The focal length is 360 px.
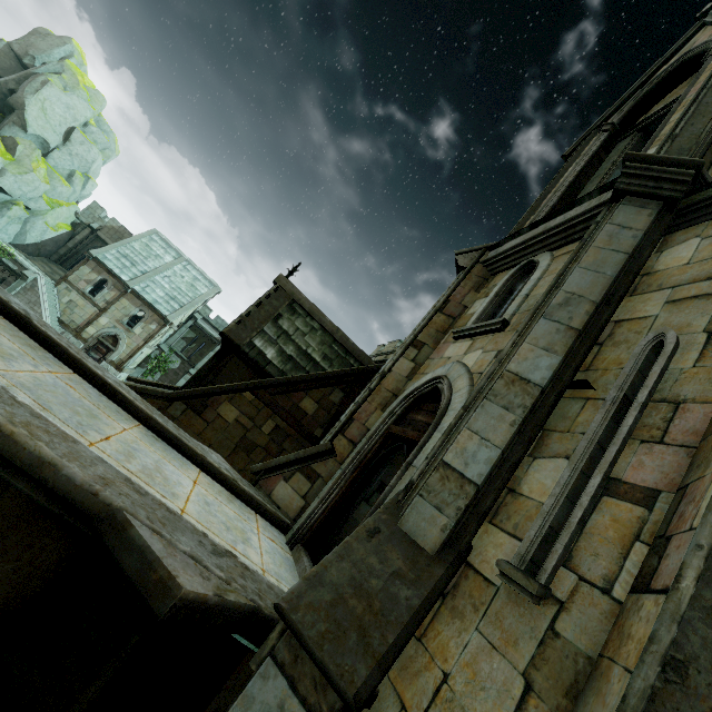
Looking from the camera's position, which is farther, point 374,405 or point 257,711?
point 374,405

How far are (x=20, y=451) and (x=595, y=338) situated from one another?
19.5ft

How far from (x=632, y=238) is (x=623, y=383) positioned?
2.31 metres

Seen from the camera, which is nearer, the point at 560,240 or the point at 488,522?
the point at 488,522

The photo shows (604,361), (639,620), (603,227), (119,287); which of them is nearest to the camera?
(639,620)

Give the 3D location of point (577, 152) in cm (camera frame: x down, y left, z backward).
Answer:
(-573, -627, -1005)

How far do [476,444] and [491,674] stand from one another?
1969 mm

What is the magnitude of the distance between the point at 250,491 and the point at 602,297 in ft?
21.1

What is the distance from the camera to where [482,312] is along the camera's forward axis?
7.26 metres

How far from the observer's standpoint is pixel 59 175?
107ft

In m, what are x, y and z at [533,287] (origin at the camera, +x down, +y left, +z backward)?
(-1.22, -3.16, -6.35)

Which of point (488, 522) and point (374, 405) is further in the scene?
point (374, 405)

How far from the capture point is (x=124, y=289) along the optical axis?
31.6 meters

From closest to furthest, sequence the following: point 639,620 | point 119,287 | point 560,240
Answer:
point 639,620 → point 560,240 → point 119,287

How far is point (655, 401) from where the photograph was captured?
11.5ft

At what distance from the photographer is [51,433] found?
10.3 feet

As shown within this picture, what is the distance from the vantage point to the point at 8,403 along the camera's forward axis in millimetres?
3041

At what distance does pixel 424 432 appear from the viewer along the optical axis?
19.1ft

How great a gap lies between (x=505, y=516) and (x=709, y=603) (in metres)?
2.12

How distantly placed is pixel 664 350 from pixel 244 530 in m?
5.87

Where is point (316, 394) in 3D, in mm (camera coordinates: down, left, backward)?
(1250, 1286, -11594)

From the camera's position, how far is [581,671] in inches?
97.5

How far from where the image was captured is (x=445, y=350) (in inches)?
291
